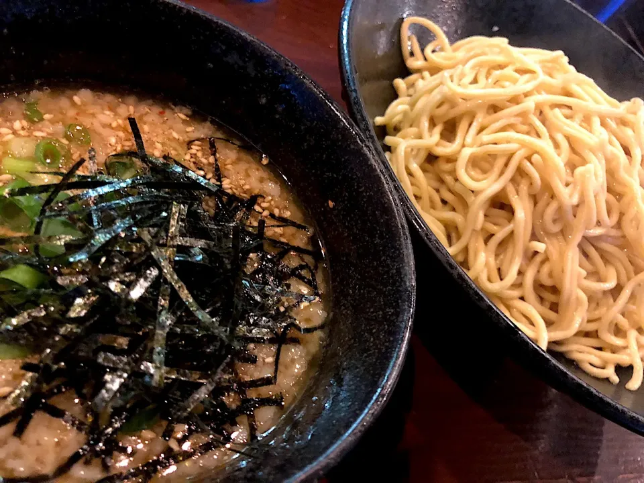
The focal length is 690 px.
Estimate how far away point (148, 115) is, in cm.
27.4
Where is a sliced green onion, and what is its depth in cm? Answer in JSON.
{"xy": [141, 420], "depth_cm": 20.5}
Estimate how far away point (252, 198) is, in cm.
26.3
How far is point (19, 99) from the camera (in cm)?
26.0
